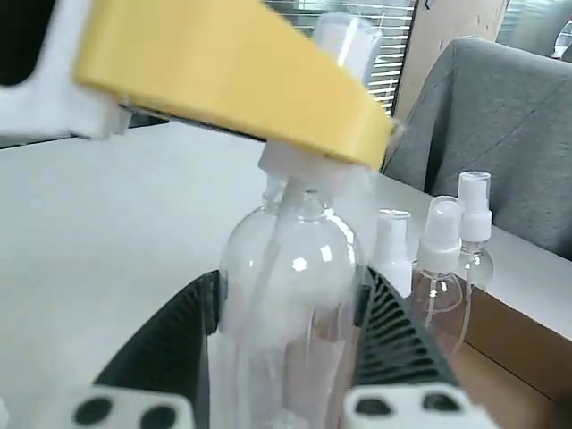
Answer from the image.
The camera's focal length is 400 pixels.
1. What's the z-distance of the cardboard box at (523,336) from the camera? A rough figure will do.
29cm
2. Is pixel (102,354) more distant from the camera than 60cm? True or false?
false
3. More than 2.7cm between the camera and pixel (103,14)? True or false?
true
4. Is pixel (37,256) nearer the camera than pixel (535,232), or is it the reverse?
pixel (37,256)
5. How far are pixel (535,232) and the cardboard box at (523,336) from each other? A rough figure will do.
22cm
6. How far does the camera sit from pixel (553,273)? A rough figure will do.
43cm
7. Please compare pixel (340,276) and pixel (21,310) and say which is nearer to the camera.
pixel (340,276)
